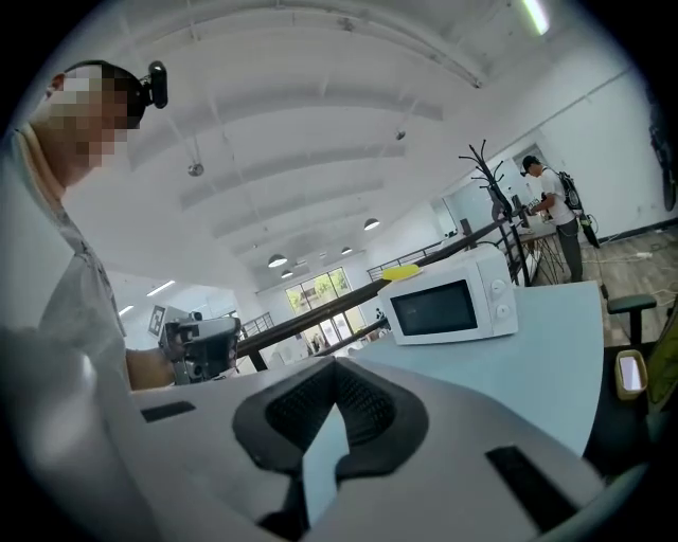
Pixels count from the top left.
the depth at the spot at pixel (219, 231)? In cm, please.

Looks like 365.1 centimeters.

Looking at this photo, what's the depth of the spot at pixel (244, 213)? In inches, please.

About 139.0 inches from the camera.

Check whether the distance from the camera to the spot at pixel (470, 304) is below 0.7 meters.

Yep

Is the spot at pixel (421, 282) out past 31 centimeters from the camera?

Yep

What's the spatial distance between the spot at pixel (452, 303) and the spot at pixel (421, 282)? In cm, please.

12.0 centimeters

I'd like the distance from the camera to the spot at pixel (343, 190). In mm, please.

I'd say 4394 millimeters.

